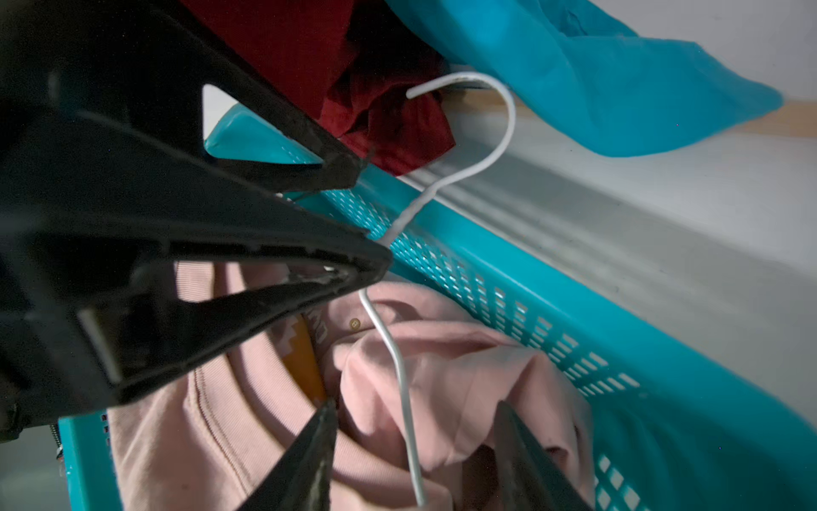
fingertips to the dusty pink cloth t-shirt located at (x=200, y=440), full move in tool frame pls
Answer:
Left 11.1 centimetres, down 5.9 centimetres and forward 2.9 centimetres
